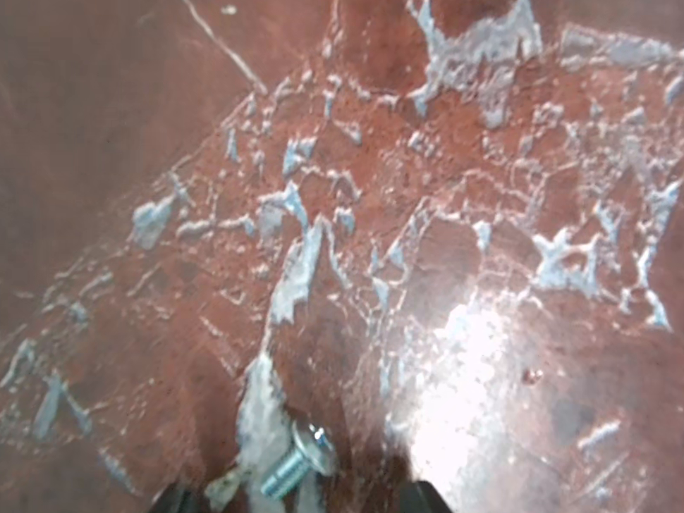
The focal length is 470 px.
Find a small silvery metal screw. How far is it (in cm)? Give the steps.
Position in the image: (309, 456)
Edge pixels: (291, 490), (324, 429)
Apparent size = √((324 − 291)² + (490 − 429)²) = 69 px
True size ≈ 1.4 cm
Depth = focal length × true size / apparent size = 470 × 1.4 / 69 = 9.5 cm
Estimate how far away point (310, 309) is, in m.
0.100
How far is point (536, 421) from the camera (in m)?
0.101
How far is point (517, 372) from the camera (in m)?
0.101
